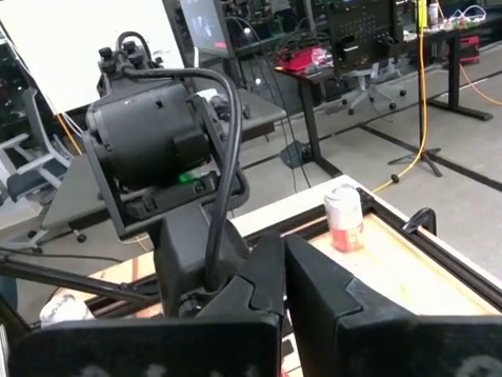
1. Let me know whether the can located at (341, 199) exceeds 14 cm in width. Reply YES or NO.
NO
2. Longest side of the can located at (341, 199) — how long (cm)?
12.9 cm
